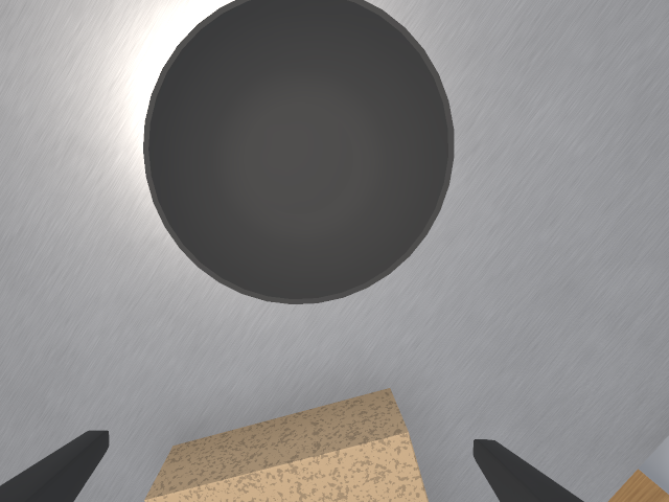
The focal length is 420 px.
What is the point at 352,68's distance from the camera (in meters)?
0.244

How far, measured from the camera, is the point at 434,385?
0.965 feet

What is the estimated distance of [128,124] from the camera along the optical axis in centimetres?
25.6

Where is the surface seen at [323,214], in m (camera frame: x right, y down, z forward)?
(-0.008, -0.023, 0.268)

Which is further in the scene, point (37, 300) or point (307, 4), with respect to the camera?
point (37, 300)

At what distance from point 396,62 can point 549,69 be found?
0.345 ft

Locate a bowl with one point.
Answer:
[298, 146]

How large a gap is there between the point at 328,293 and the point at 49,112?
0.213 metres

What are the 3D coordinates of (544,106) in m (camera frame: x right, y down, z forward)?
(0.128, -0.089, 0.272)

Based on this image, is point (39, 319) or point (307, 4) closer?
point (307, 4)

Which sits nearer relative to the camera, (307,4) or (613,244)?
(307,4)

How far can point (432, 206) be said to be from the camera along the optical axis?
23.1 cm

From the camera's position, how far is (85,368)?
27.7 centimetres

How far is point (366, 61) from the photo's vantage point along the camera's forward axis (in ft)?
0.782

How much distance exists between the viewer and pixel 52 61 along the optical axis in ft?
0.813

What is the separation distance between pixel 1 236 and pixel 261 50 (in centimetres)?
21.2

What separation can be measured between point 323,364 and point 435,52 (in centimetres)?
21.2

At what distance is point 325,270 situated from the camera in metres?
0.250
